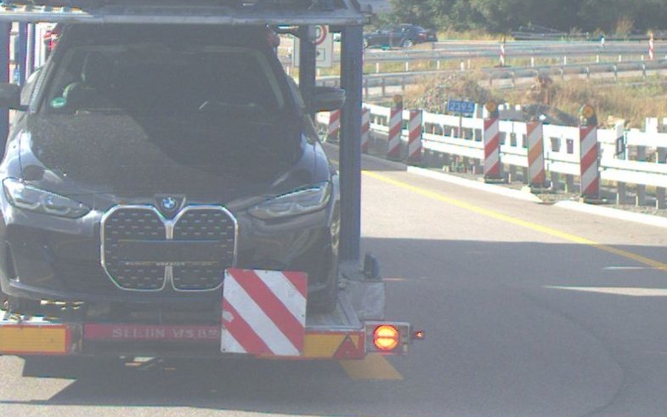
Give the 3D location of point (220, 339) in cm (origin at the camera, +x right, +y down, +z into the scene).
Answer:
(-58, 67, 1491)

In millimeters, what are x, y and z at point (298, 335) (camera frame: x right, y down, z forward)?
(-176, 639, 14705)

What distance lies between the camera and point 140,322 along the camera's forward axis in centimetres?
1618

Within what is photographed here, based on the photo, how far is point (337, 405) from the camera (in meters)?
15.0

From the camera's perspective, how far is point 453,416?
46.8 ft

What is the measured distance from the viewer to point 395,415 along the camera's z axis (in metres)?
14.6

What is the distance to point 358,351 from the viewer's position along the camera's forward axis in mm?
14871

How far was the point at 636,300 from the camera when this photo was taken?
23330 millimetres

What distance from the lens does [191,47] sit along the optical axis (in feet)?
54.1

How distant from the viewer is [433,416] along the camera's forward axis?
1432 centimetres

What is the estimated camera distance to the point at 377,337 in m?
14.8

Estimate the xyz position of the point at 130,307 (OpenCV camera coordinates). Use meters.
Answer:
(-1.14, 0.55, 16.37)
